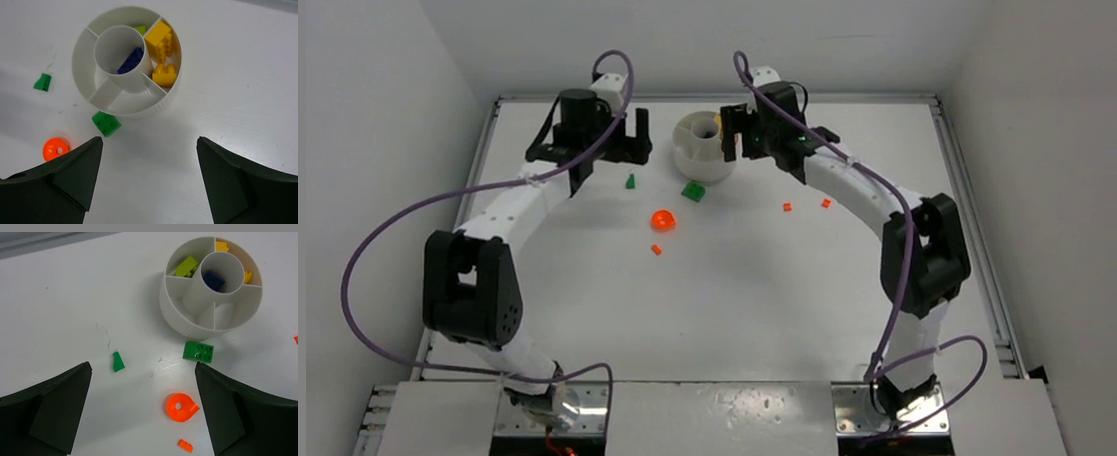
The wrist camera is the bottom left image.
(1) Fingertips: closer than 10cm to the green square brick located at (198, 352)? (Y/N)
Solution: N
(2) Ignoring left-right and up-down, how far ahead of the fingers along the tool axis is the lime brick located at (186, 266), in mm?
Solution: Around 209mm
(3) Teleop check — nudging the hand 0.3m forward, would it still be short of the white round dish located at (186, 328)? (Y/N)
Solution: N
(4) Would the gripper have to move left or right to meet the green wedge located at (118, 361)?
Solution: Left
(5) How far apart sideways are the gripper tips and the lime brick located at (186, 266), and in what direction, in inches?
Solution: Right 2.7in
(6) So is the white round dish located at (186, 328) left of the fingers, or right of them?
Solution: Right
